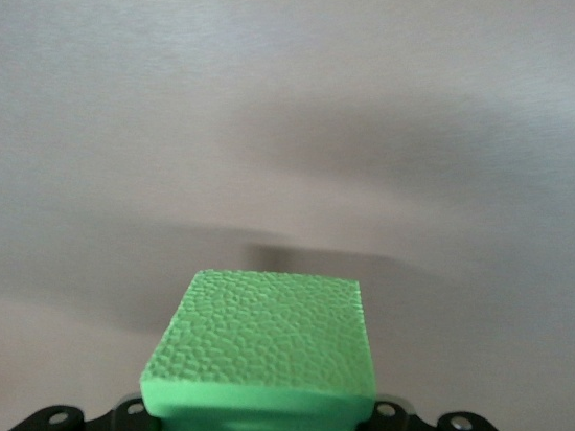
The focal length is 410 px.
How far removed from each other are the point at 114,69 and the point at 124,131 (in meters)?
0.026

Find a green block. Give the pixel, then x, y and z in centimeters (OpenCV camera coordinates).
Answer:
(265, 336), at (-0.7, 3.6, 11.9)

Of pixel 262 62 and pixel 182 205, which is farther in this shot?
pixel 182 205

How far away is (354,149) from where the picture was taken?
0.184 meters

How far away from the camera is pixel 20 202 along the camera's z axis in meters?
0.201

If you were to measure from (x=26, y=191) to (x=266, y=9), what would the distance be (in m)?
0.142

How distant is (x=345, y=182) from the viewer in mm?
189

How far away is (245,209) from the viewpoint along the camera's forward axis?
196 mm

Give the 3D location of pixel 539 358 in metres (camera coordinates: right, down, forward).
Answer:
(0.138, 0.078, 0.213)

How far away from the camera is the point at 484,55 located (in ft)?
0.556

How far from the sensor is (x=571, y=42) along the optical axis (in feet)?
0.544

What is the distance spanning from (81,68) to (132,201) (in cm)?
6.2

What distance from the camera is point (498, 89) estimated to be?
17.3 cm

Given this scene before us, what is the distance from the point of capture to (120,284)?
21.2cm

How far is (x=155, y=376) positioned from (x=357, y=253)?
0.394 ft

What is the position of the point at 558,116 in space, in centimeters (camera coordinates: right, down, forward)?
(11.9, -4.3, 17.5)

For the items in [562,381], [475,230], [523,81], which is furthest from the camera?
[562,381]
